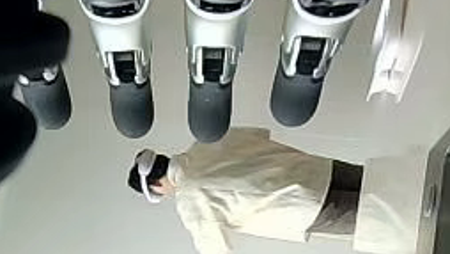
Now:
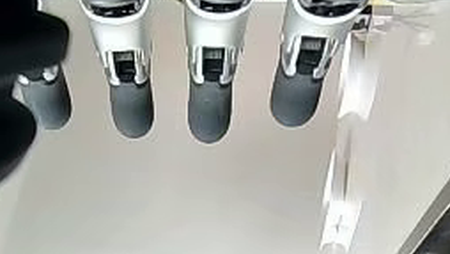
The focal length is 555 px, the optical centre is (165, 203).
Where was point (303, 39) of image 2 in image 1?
on the gripper
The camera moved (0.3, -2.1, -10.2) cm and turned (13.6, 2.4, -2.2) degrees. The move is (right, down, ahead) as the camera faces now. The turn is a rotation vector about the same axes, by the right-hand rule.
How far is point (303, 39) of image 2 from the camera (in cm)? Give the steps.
Same point in image 1: it moves with the camera, so can't triangulate
Depth ≈ 15.6 cm
